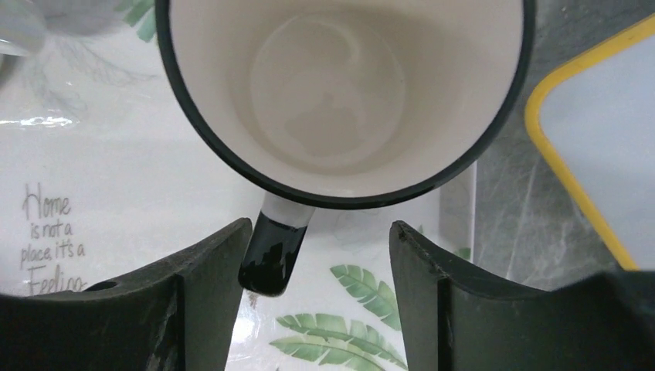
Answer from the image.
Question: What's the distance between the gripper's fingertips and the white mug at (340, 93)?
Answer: 5.9 cm

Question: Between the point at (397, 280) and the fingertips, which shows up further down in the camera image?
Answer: the point at (397, 280)

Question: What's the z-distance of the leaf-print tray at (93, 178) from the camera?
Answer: 16.6 cm

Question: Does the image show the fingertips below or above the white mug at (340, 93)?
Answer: below

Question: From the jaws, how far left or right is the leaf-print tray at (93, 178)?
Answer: 11.5 cm to the left

